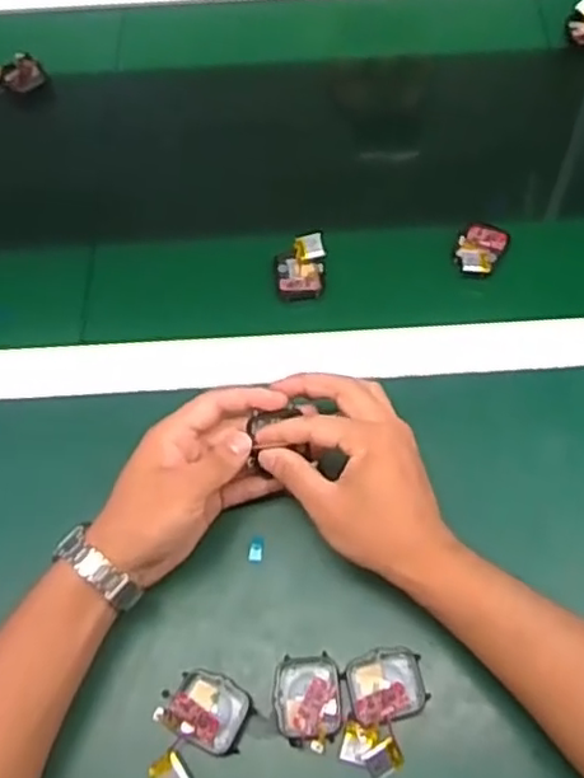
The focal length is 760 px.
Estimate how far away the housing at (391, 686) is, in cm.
45.7
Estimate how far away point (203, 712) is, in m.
0.445
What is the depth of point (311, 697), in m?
0.448
